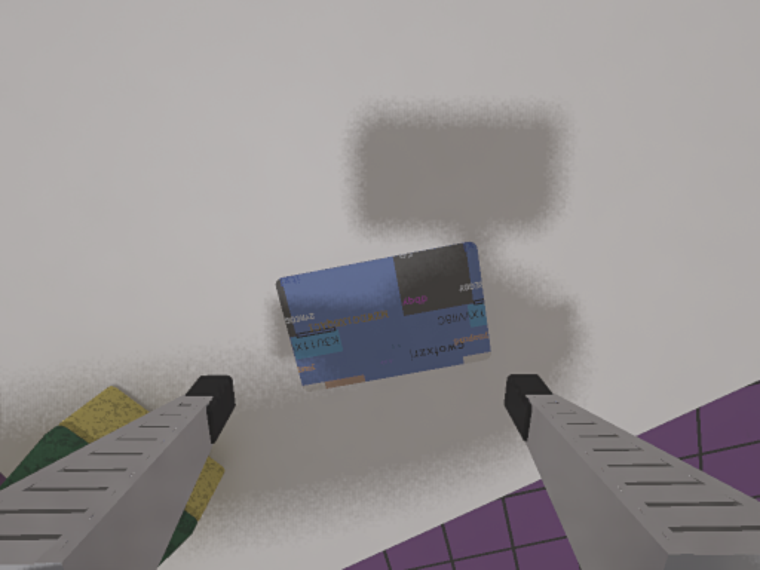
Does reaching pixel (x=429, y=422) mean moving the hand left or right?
right

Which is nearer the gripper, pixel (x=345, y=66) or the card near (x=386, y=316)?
card near (x=386, y=316)

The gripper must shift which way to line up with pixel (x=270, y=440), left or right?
left

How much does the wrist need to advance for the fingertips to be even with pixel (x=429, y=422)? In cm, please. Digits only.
6.4

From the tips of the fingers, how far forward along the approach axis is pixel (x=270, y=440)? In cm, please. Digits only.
6.4

